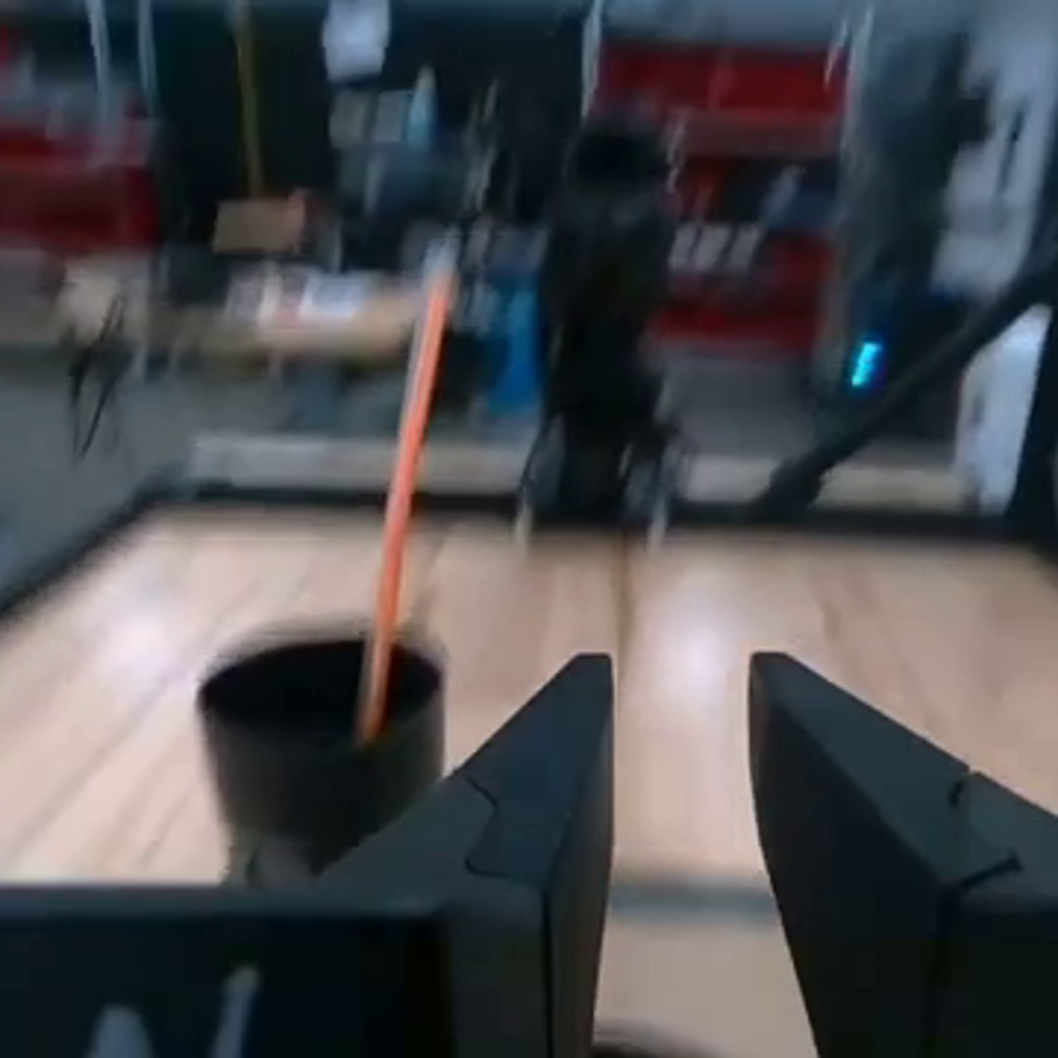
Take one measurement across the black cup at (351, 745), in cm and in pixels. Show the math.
Real size ≈ 6.9 cm
Edges: (212, 773), (442, 727)
Apparent size = √((442 - 212)² + (773 - 727)²) = 235 px
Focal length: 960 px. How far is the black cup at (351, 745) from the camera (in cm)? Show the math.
Depth = focal length × real size / apparent size = 960 × 6.9 / 235 = 28.2 cm
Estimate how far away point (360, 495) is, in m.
0.824
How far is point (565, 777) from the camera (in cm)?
7.4
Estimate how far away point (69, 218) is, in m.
4.793
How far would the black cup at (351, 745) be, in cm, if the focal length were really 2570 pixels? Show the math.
Depth = focal length × real size / apparent size = 2570 × 6.9 / 235 = 75.5 cm
